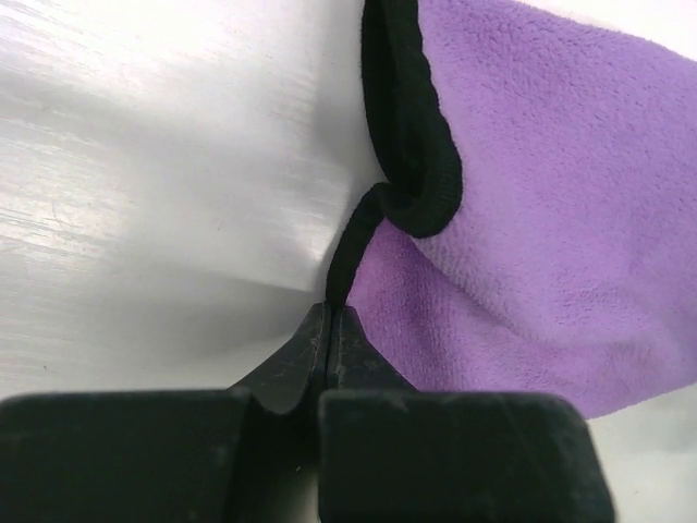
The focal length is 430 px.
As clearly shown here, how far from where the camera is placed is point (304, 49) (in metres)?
0.118

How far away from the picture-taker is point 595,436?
9.36 inches

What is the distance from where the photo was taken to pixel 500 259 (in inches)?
5.70

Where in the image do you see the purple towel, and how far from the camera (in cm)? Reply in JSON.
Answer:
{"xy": [543, 218], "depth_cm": 15.3}

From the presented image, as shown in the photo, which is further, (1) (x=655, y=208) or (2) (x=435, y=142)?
(1) (x=655, y=208)

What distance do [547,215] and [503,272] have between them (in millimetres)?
29

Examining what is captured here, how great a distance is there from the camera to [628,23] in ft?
0.500

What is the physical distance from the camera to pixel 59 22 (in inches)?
3.86

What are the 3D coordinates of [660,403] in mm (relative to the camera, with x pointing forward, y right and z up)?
(250, 183, -81)

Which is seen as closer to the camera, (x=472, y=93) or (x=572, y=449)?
(x=572, y=449)

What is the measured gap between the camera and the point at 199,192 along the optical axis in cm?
12.1

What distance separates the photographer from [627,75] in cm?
14.6

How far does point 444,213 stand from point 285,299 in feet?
0.190

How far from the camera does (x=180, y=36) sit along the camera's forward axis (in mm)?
107

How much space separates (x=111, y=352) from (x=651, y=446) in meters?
0.306

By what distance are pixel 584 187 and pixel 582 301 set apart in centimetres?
4.5

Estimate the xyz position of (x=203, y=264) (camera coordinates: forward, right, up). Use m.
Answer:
(0.128, -0.045, 0.001)

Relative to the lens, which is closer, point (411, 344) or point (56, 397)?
point (56, 397)
